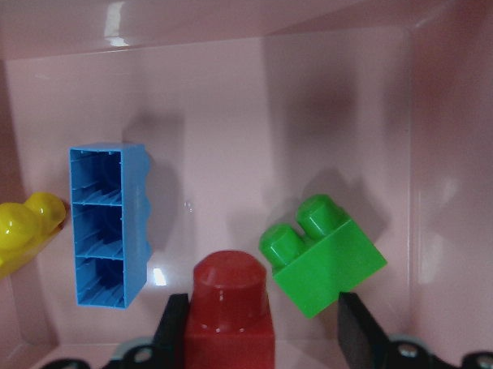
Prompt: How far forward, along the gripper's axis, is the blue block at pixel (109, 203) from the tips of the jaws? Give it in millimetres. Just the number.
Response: 60

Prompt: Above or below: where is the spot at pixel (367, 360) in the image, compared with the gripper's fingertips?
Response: below

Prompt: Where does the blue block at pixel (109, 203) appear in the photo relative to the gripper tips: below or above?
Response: above

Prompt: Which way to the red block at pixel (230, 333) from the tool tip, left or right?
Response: left

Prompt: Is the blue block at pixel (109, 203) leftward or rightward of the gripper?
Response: left

